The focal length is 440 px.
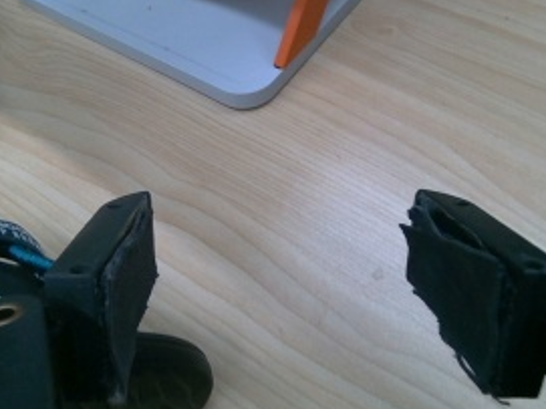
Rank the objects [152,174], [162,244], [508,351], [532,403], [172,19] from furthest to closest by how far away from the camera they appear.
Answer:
[172,19] > [152,174] > [162,244] > [532,403] > [508,351]

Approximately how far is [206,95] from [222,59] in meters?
0.024

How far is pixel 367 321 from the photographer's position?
0.200 metres

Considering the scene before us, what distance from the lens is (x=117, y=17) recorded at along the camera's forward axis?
0.964ft

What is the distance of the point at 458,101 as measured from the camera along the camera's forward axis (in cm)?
25.7

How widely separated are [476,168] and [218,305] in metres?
0.150

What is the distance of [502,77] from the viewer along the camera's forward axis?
26.4 centimetres

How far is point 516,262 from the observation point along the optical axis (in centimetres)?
7.2

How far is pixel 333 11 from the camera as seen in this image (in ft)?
0.921

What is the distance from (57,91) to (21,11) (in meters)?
0.100

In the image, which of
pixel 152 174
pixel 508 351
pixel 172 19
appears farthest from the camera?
pixel 172 19

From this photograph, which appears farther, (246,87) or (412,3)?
(412,3)

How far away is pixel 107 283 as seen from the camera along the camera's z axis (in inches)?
2.69

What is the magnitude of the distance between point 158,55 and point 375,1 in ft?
0.505

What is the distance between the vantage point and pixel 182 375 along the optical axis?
0.492 ft

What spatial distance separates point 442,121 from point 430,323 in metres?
0.114

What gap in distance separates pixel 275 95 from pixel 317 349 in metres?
0.148

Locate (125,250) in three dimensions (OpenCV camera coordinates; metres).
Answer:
(-0.026, 0.008, 0.077)

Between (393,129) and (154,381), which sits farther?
(393,129)

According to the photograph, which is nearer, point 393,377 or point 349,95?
point 393,377

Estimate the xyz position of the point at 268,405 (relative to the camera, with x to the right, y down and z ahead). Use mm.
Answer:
(-2, 84, 185)

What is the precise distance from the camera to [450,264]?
0.287ft

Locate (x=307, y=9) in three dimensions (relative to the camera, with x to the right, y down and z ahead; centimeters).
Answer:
(1.9, -10.9, 24.2)
